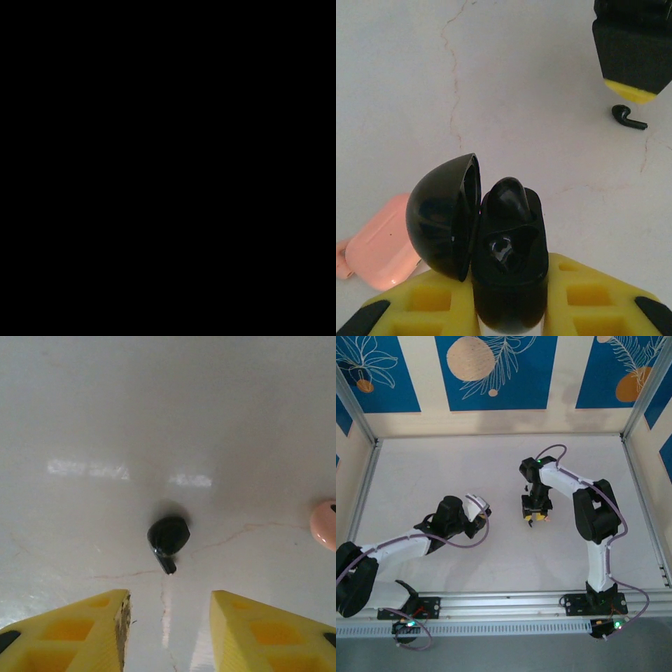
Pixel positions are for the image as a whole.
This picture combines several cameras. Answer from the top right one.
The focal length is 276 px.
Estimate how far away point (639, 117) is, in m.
0.24
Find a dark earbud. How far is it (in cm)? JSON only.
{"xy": [623, 117], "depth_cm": 23.5}
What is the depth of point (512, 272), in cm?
6.9
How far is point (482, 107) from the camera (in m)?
0.25
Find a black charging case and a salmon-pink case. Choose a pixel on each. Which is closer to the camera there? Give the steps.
Black charging case: at (507, 266), depth ≈ 7.1 cm
Salmon-pink case: at (378, 248), depth ≈ 16.8 cm
Comparison: 7.1 < 16.8
Answer: black charging case
